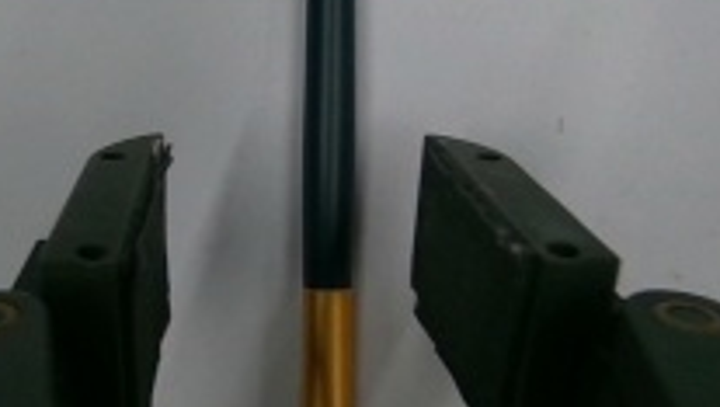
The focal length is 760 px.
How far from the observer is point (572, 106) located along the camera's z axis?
122mm

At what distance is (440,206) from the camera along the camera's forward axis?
0.097m

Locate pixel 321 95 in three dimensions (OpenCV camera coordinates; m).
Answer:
(-0.006, -0.016, 0.116)

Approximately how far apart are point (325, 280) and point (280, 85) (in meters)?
0.032

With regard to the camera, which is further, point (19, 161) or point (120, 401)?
point (19, 161)

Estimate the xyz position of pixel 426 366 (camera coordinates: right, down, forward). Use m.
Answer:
(0.010, 0.026, 0.124)

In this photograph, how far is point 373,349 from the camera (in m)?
0.123

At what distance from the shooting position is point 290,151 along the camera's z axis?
121 millimetres

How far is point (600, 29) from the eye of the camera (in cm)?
12.2

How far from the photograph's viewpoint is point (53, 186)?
0.391ft

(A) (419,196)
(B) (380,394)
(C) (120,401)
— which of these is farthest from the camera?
(B) (380,394)

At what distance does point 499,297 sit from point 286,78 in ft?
0.181

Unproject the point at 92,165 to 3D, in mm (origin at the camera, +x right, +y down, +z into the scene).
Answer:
(-33, -5, 90)

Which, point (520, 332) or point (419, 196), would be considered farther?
point (419, 196)

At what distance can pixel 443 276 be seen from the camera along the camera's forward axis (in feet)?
0.314

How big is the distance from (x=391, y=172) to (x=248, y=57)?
2.9 centimetres

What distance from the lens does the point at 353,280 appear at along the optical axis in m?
0.122

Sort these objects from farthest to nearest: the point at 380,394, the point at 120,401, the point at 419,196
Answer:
the point at 380,394, the point at 419,196, the point at 120,401

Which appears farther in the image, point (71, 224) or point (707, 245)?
point (707, 245)

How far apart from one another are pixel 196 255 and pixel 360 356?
31 mm

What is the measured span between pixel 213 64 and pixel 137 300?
0.055m

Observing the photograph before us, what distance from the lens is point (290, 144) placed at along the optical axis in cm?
12.1

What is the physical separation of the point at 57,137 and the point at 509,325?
79 mm
